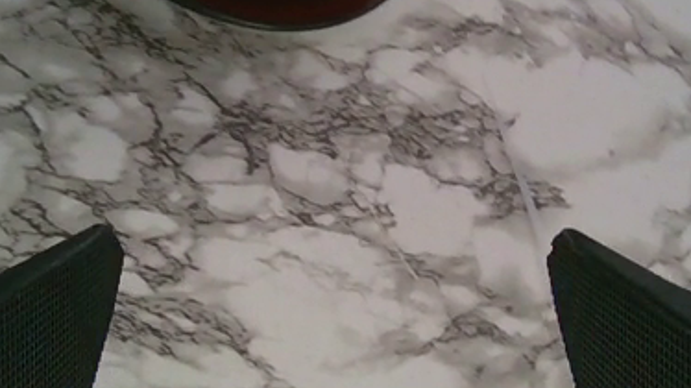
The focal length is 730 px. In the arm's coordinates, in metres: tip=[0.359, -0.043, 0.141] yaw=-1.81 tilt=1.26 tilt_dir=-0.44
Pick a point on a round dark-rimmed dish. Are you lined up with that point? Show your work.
Round dark-rimmed dish: at (266, 2)
Where the gripper would land, going straight down: (121, 303)
Error right in the image ≈ 0.039 m
Error up in the image ≈ 0.120 m
Image right, in the arm's axes = (cos(yaw), sin(yaw)) = (cos(-1.81), sin(-1.81)) = (-0.237, -0.972)
Image up, in the arm's axes = (-sin(yaw), cos(yaw)) = (0.972, -0.237)
Move = error right × image right + error up × image up = 0.039 × (-0.237, -0.972) + 0.120 × (0.972, -0.237) = (0.107, -0.066) m
Goal = tip + move = (0.359, -0.043) + (0.107, -0.066) = (0.466, -0.109) m
Distance to move = √(0.107² + (-0.066)²) = 0.126 m
Lined up (within 0.02 m)? 0.126 ≥ 0.02, so no
